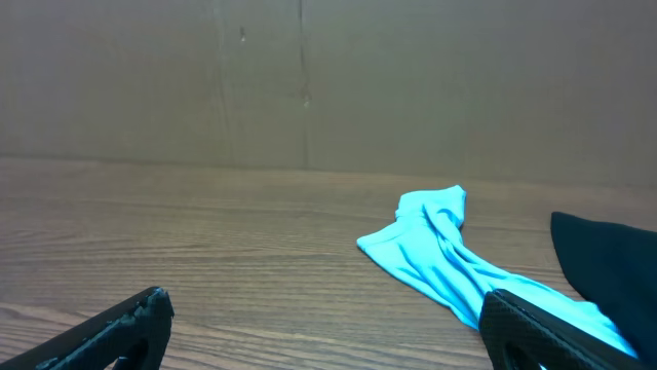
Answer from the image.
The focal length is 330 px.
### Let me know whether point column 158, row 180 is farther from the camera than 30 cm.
Yes.

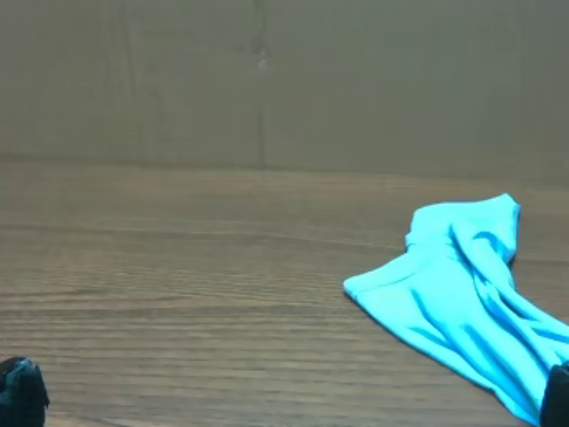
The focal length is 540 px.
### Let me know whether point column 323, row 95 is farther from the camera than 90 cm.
No.

